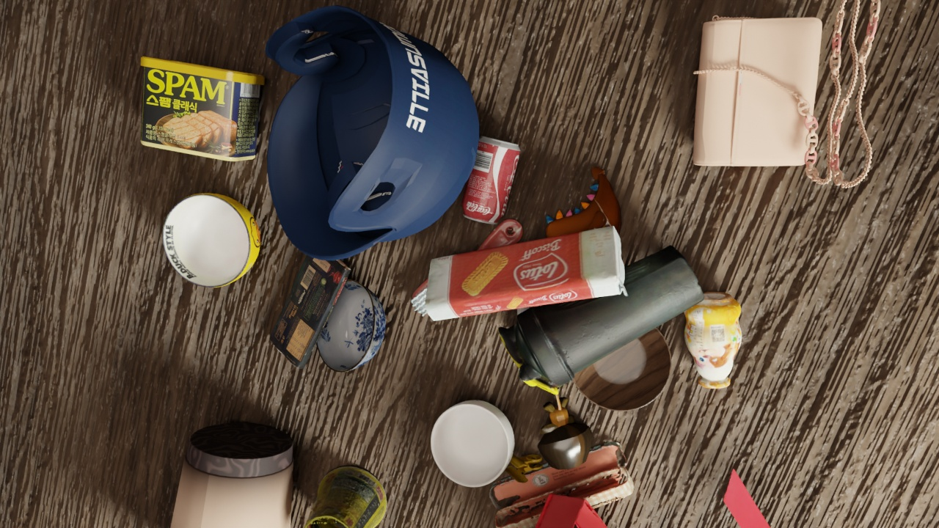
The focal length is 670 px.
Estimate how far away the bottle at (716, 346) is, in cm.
78.5
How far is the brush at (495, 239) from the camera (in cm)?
83.4
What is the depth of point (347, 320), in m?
0.828
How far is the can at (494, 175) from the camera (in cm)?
79.8
